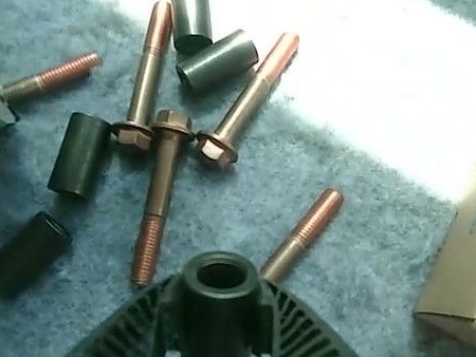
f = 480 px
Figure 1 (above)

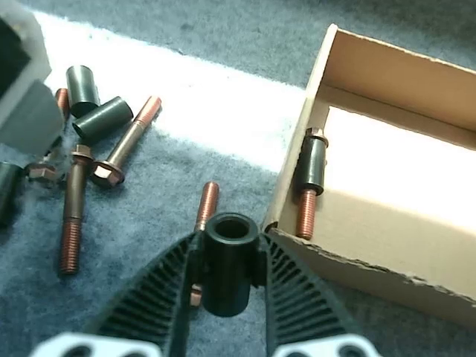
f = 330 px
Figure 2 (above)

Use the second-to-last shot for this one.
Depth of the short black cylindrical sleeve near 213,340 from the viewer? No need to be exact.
Its depth is about 113 millimetres.
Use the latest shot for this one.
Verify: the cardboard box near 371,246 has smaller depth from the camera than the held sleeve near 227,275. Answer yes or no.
No
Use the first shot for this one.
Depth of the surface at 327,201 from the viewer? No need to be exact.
203 millimetres, roughly.
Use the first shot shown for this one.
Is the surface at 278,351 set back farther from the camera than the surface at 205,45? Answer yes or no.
No
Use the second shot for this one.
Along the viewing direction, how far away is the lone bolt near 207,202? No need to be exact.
The lone bolt near 207,202 sits about 199 millimetres away.
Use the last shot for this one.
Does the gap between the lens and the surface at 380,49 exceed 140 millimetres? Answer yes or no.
Yes
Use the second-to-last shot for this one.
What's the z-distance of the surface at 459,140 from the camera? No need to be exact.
Depth: 218 millimetres.
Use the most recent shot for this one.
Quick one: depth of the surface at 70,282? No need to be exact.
Roughly 174 millimetres from the viewpoint.
